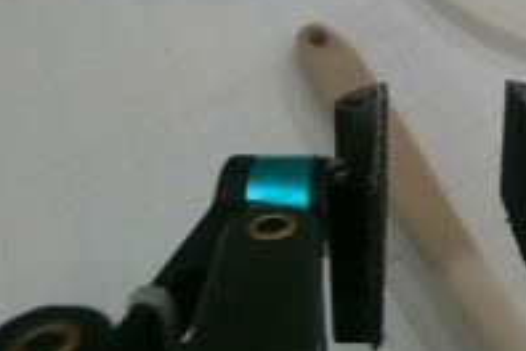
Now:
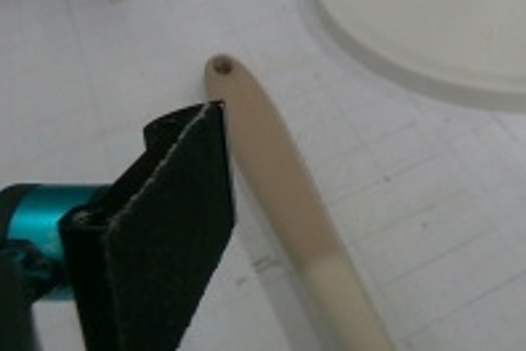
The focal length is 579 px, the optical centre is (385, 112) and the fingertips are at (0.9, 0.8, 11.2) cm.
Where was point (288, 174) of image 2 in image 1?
[404, 157]
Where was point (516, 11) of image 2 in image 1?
out of view
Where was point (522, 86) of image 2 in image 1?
out of view
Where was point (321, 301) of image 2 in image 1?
[458, 299]
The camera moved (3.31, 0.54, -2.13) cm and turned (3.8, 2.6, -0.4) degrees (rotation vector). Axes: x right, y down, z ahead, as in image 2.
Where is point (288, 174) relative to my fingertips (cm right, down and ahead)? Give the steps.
Match in image 1: (404, 157)
Lens distortion: small
With the camera's turn undone = (404, 157) rotated by (-3.8, -2.6, 0.4) degrees = (377, 196)
Disparity in x = 377 - 288 = 89 px
Pixels from centre = 377 - 385 = -8 px
Depth = (focal length * move right - pixels from centre * move ahead) / disparity = (579 * 3.31 - (-8) * (-2.13)) / 89 = (1916.49 - 17.04) / 89 = 1899.45 / 89 = 21.3 cm
Right of the camera = (x - centre x) * depth / focal length = (288 - 385) * 21.3 / 579 = -3.6 cm
Down from the camera = (y - centre y) * depth / focal length = (174 - 112) * 21.3 / 579 = 2.3 cm
Offset = (right, down, depth) - fingertips = (-3.6, 2.3, 21.3) - (0.9, 0.8, 11.2) = (-4.5, 1.5, 10.1) cm
Between the fingers? no
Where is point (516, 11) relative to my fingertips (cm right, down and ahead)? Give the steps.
Match in image 1: out of view, so can't triangulate
Estimated depth: about 27.1 cm
Right of the camera = (x - centre x) * depth / focal length = (516 - 385) * 27.1 / 579 = 6.1 cm
Down from the camera = (y - centre y) * depth / focal length = (11 - 112) * 27.1 / 579 = -4.7 cm
Offset = (right, down, depth) - fingertips = (6.1, -4.7, 27.1) - (0.9, 0.8, 11.2) = (5.2, -5.5, 15.9) cm
Between the fingers? no
